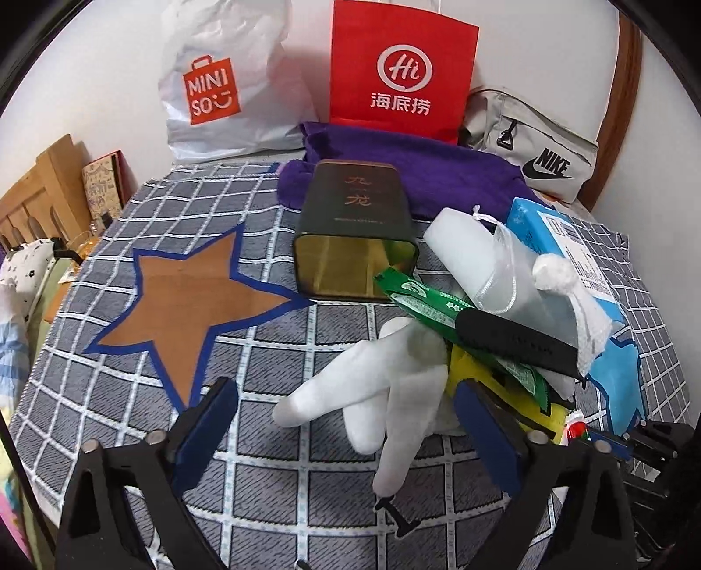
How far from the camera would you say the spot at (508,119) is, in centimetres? 33.5 cm
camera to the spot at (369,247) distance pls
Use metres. 0.163 m
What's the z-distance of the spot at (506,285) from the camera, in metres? 0.127 m
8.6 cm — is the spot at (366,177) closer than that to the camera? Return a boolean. false
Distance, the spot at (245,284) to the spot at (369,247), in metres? 0.106 m
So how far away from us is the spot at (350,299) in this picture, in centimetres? 20.5 cm
